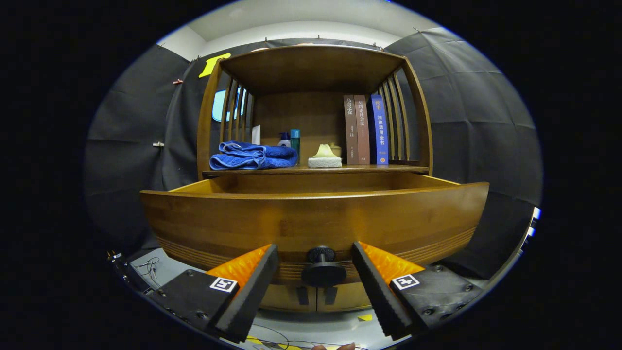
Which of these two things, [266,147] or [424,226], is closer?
[424,226]

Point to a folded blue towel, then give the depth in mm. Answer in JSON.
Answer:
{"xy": [253, 155], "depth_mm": 322}

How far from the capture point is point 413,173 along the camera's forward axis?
0.32 meters

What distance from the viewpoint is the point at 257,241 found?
5.36 inches

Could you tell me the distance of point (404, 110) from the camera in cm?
37.3

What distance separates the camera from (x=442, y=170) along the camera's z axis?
27.17 inches

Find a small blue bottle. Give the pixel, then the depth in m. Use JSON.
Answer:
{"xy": [284, 140], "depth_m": 0.581}

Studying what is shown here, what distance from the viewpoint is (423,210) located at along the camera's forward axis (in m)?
0.14

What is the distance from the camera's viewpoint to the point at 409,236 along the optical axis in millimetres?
141

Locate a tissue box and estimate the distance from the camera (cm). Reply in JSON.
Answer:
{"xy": [324, 157], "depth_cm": 33.1}

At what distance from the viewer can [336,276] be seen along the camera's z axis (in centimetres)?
10.8

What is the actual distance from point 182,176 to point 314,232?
1278mm

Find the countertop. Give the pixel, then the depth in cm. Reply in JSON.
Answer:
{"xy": [369, 169], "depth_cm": 30.6}

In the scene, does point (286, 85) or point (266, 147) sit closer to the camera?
point (266, 147)

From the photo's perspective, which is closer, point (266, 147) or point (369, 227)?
point (369, 227)

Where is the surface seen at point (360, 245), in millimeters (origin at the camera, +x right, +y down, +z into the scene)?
(42, 68, 132)

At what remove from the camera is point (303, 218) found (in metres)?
0.13

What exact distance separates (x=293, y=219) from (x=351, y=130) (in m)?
0.43

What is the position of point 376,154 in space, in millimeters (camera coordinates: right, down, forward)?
(195, -98, 466)

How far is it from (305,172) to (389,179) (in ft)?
0.79

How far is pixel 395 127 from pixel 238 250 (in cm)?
55.7
